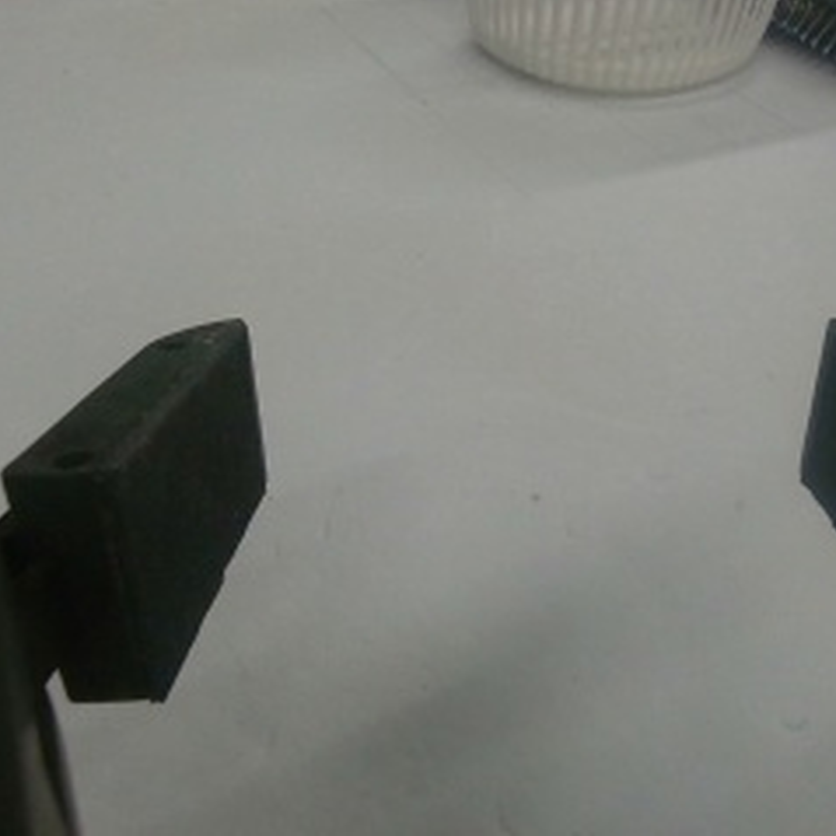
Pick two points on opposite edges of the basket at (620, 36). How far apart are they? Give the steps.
Real size ≈ 11.1 cm
Edges: (480, 45), (757, 45)
Apparent size = 757 − 480 = 277 px
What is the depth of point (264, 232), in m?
0.21
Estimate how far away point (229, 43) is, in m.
0.30
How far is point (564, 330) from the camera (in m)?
0.19
